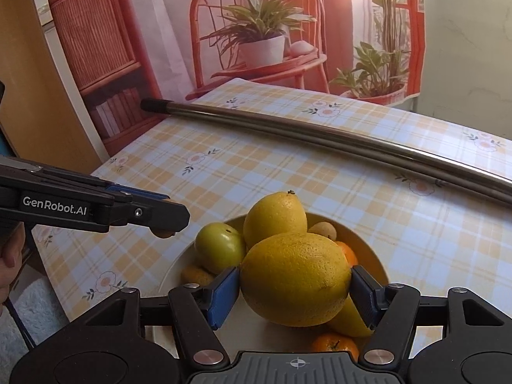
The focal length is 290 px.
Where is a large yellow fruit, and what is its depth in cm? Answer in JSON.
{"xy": [295, 278], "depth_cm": 12.0}
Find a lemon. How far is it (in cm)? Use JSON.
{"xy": [347, 322], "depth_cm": 18.7}
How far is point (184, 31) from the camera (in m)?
0.626
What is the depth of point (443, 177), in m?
0.314
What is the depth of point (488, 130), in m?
1.187
